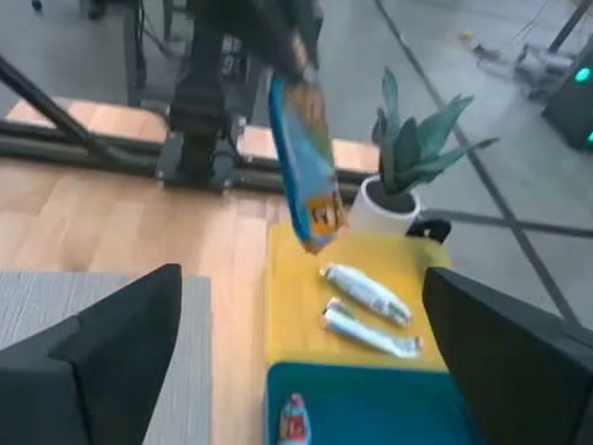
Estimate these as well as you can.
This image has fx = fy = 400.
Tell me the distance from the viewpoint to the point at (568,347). Approximately 66mm
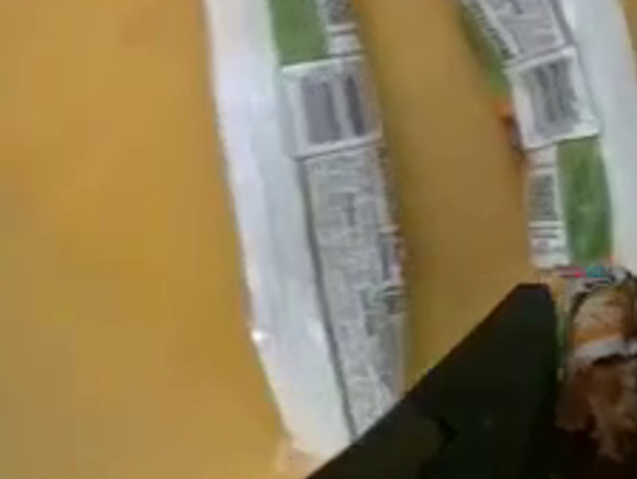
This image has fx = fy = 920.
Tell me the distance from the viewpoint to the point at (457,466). Approximately 63mm
